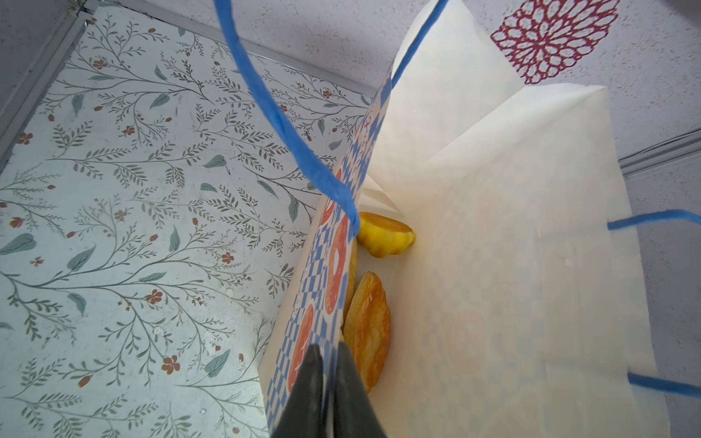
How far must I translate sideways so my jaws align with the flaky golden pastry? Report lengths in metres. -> Right 0.049 metres.
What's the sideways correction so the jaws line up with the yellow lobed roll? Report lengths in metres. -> Right 0.077 metres.
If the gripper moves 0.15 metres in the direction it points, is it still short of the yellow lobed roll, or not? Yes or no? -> Yes.
